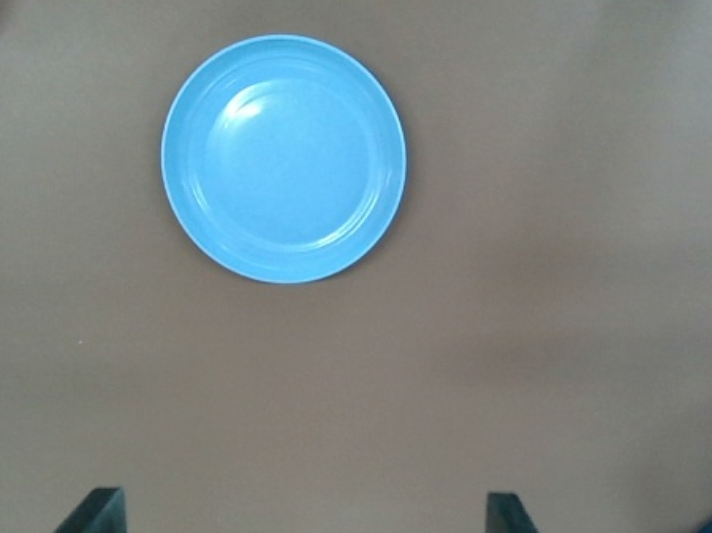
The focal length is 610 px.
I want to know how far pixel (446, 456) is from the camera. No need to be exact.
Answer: Estimated at 57 centimeters.
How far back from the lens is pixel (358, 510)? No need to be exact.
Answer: Around 59 centimeters.
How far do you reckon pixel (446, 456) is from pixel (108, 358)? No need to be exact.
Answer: Around 33 centimeters, point to point.
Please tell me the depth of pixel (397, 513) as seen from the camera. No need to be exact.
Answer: It's 59 centimeters away.
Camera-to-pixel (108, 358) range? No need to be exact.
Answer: Its depth is about 56 centimeters.
